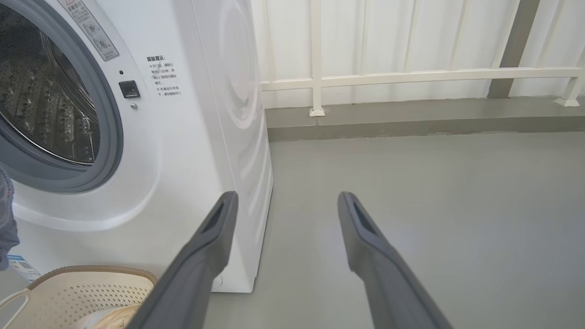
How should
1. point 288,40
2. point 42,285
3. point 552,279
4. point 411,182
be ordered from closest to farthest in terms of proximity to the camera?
point 42,285
point 552,279
point 411,182
point 288,40

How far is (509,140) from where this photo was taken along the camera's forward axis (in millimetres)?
966

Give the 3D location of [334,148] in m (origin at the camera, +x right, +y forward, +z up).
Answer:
(0.168, 1.019, 0.065)

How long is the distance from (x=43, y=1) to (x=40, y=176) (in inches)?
12.34

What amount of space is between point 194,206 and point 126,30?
257mm

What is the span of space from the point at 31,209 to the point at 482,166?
121.3cm

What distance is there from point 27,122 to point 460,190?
1.092 metres

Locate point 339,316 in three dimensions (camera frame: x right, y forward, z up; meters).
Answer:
(0.092, 0.505, -0.301)

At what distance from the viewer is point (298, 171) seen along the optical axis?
2.998ft

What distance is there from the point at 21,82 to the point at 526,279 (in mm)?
1109

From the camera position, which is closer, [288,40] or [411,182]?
[411,182]

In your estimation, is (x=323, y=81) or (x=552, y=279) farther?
(x=323, y=81)

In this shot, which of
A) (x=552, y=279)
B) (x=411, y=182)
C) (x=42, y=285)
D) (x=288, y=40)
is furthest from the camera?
(x=288, y=40)

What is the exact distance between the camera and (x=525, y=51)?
3.314ft

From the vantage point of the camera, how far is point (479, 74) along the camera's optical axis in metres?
1.052

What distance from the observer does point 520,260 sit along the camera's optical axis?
0.567m

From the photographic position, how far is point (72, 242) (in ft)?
1.530

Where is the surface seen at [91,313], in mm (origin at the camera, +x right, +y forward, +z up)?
(-441, 520, -328)

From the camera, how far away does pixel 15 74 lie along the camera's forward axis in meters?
0.435

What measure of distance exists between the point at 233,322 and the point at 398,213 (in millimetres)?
496

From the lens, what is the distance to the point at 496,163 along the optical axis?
33.84 inches

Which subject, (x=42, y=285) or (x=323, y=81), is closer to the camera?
(x=42, y=285)

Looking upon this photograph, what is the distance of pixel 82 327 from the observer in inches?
18.67
